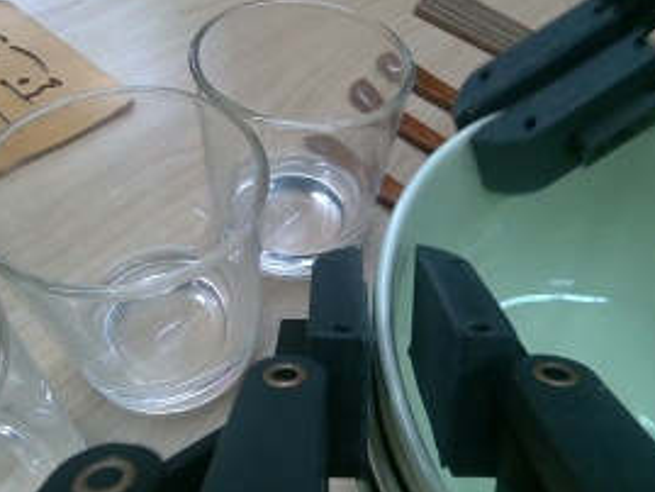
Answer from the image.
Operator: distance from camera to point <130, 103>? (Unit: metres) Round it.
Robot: 0.16m
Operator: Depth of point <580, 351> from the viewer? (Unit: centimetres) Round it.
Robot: 15cm
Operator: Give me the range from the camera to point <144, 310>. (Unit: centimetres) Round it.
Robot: 13cm
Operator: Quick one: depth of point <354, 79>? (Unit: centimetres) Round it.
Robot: 21cm
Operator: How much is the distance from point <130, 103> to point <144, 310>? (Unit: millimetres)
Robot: 66mm
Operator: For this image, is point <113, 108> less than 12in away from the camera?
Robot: yes
